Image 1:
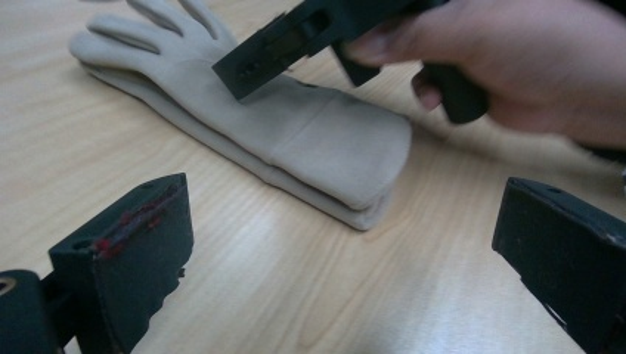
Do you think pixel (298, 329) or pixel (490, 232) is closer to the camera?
pixel (298, 329)
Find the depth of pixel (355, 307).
13.3 centimetres
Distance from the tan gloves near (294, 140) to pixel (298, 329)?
9.5 centimetres
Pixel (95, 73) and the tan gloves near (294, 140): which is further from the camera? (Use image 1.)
pixel (95, 73)
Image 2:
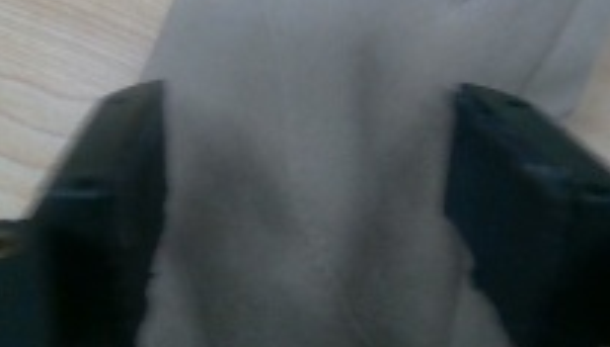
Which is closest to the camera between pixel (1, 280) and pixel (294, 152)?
pixel (1, 280)
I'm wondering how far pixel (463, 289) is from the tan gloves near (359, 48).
4.1 centimetres
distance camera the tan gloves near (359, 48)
10.8 centimetres
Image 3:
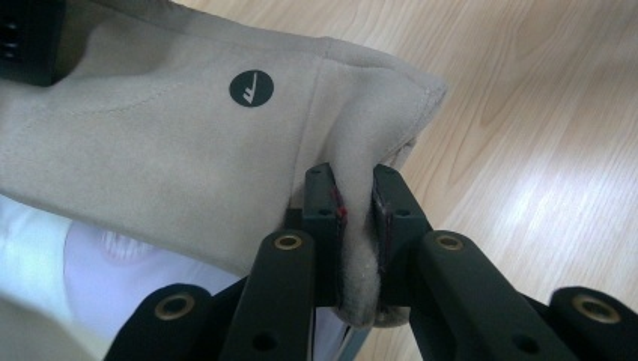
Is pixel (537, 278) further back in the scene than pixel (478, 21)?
no
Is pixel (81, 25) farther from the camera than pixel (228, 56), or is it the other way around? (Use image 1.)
pixel (81, 25)
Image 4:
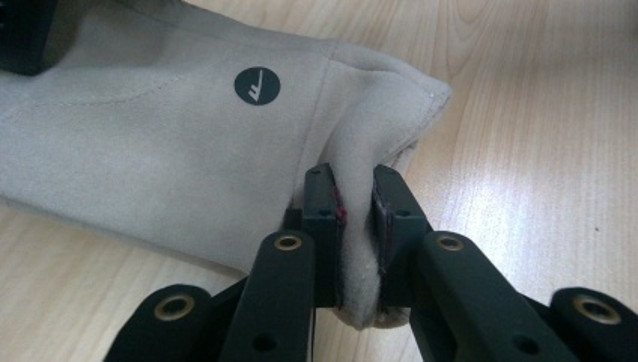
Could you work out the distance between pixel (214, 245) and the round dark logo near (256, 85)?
8.4 centimetres
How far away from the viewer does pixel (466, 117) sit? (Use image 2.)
9.2 centimetres
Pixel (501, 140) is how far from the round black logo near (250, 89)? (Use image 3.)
16.7 centimetres
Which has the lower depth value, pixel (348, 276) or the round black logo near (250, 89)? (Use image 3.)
pixel (348, 276)
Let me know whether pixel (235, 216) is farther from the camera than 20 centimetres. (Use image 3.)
no
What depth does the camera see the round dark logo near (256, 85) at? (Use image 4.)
17.0 centimetres
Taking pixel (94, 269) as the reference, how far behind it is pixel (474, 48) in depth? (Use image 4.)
3.9 centimetres
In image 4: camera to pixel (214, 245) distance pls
14.3 centimetres
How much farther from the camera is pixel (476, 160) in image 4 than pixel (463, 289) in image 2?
6.6 centimetres
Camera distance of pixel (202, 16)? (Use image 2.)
11.9 centimetres
